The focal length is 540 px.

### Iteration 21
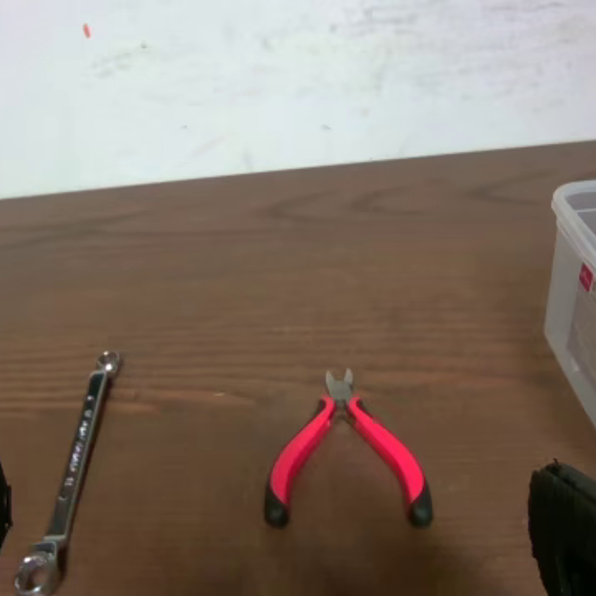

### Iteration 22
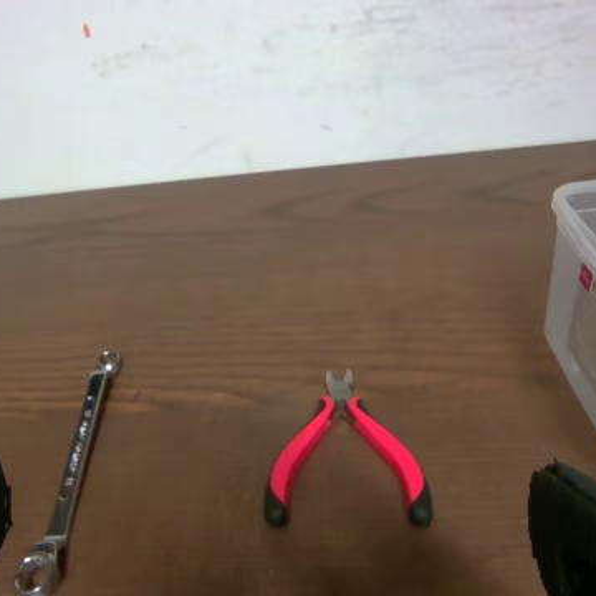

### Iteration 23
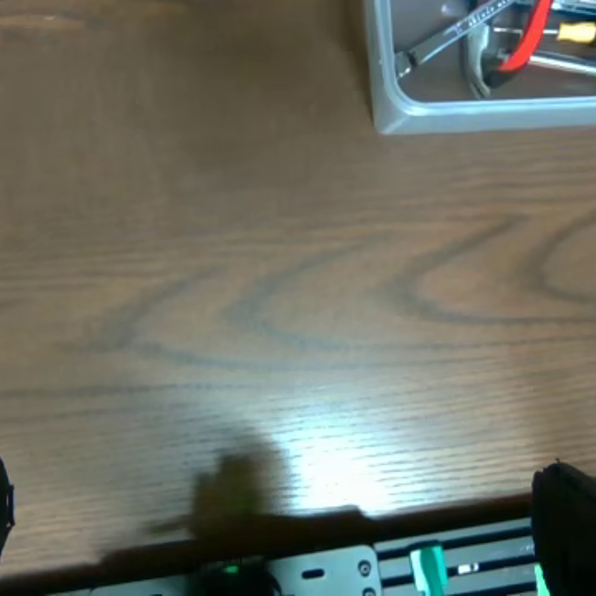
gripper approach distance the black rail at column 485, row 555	7.1 in
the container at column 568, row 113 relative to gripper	6.9 in right / 1.3 in up / 10.2 in forward
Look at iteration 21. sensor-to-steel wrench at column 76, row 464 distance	11.9 in
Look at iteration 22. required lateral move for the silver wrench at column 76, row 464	Left
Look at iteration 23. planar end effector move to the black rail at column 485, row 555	5.8 in right / 9.7 in down
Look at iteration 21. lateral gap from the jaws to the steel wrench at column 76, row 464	4.3 in left
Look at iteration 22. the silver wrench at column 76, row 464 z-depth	11.9 in
